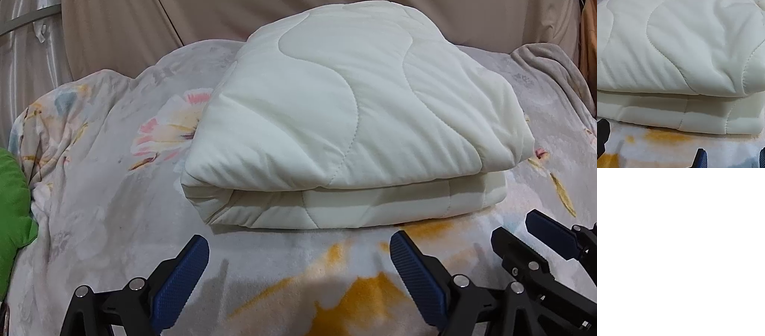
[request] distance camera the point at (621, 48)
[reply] The distance from the camera to the point at (621, 48) comes out to 147 mm.
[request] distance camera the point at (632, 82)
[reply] The distance from the camera to the point at (632, 82) comes out to 144 mm.
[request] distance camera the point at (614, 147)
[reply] The distance from the camera to the point at (614, 147) comes out to 162 mm.
